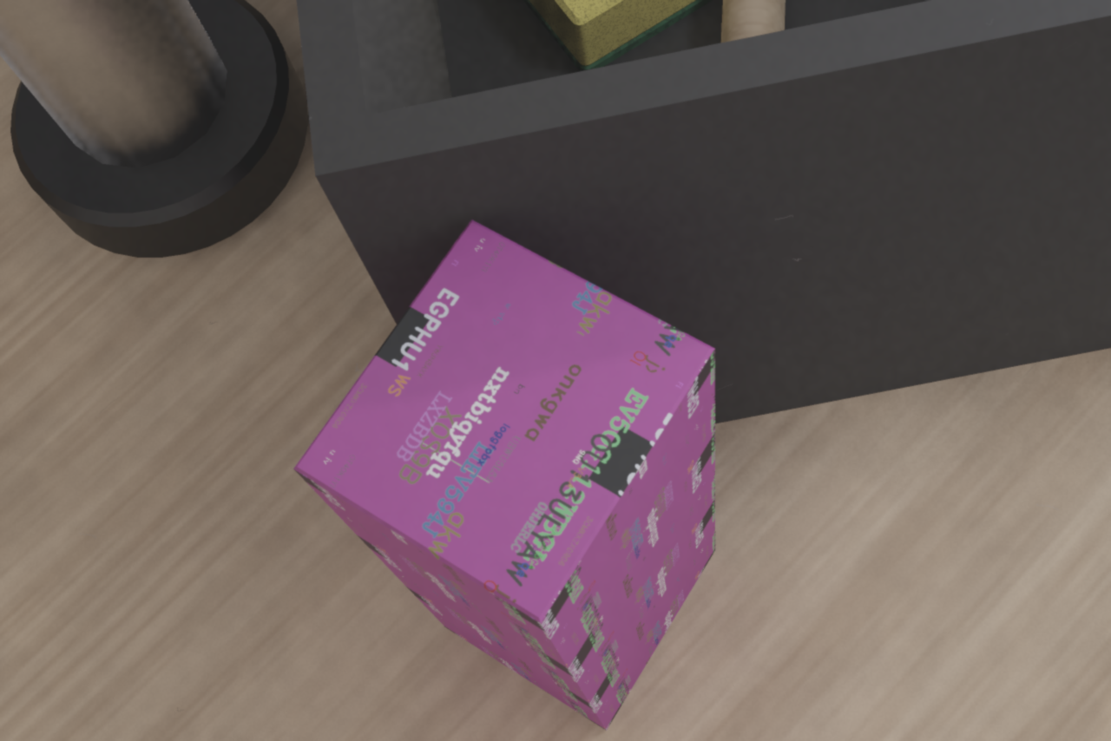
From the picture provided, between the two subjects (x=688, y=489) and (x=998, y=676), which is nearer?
(x=688, y=489)

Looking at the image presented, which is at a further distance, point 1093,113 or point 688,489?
point 688,489

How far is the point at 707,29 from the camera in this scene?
56.5 cm

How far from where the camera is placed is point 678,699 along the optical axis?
1.532 ft

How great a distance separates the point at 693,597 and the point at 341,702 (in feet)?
0.43

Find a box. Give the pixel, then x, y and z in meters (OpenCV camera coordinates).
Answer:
[532,468], at (-0.005, 0.022, 0.304)

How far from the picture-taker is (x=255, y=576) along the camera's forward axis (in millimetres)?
501

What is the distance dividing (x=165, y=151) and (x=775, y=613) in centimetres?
29.3

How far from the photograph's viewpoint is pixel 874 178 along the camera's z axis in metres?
0.35

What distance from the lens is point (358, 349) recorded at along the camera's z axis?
1.743 feet

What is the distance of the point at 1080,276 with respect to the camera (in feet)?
1.41

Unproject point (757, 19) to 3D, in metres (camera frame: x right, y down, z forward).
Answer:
(0.079, -0.138, 0.527)

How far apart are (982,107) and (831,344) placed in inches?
5.41

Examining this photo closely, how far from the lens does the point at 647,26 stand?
0.56m

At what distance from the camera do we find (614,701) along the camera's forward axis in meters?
0.45

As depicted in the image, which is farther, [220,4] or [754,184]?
[220,4]

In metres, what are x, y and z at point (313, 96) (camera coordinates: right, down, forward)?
(-0.056, -0.064, 0.312)

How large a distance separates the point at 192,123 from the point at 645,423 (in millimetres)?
295
